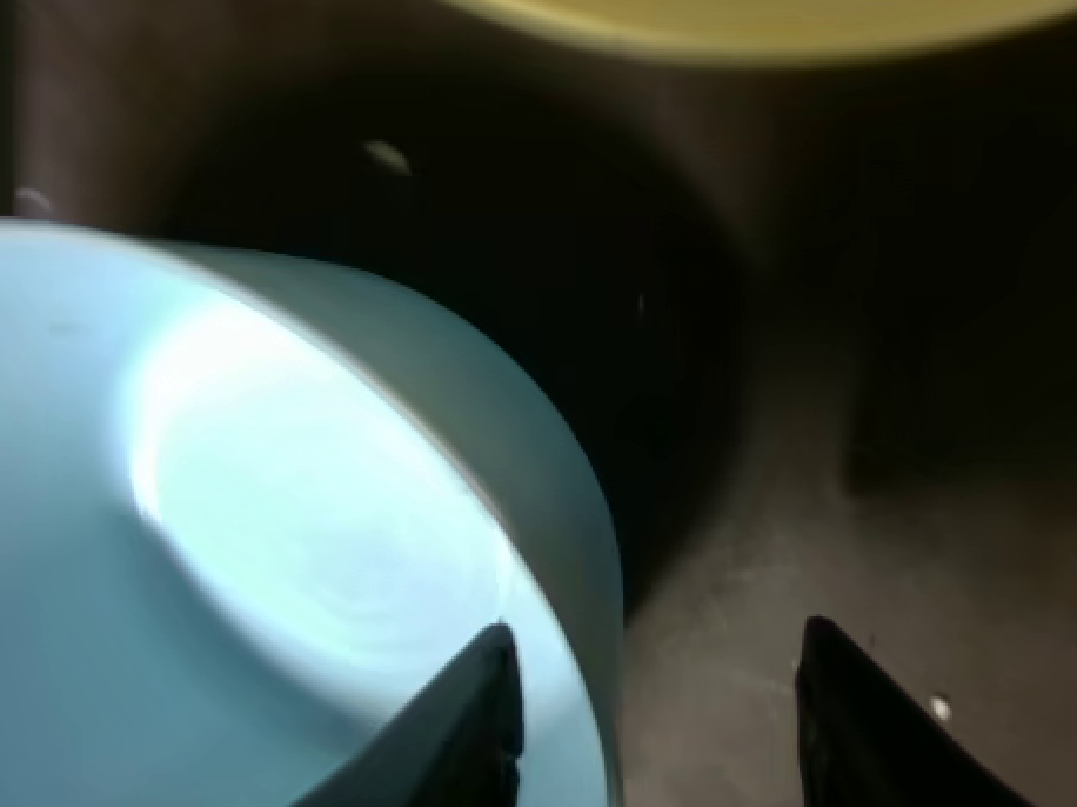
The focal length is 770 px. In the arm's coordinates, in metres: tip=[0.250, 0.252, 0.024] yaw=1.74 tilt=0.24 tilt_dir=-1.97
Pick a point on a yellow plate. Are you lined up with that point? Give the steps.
Yellow plate: pixel (941, 24)
Spot straight below the gripper: (683, 567)
Error right in the image ≈ 0.031 m
Error up in the image ≈ 0.078 m
Image right, in the arm's axes = (cos(yaw), sin(yaw)) = (cos(1.74), sin(1.74)) = (-0.168, 0.986)
Image up, in the arm's axes = (-sin(yaw), cos(yaw)) = (-0.986, -0.168)
Move = error right × image right + error up × image up = 0.031 × (-0.168, 0.986) + 0.078 × (-0.986, -0.168) = (-0.082, 0.017) m
New position = tip + move = (0.250, 0.252) + (-0.082, 0.017) = (0.168, 0.269) m
Length of the move = √((-0.082)² + 0.017²) = 0.084 m
Lined up (within 0.02 m)? 0.084 ≥ 0.02, so no
